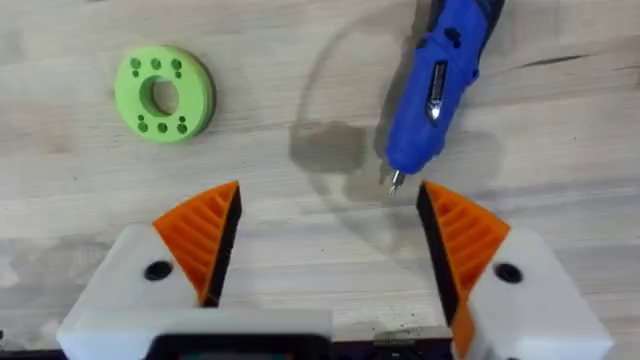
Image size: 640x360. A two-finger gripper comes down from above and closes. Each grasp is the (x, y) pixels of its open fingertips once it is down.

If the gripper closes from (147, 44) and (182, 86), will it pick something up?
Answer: No

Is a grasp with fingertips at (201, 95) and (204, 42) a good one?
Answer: No

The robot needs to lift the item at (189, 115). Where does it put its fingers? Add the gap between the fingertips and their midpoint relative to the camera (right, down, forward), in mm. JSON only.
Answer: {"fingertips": [[157, 36], [168, 92]], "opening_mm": 50, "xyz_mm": [-151, -103, 342]}

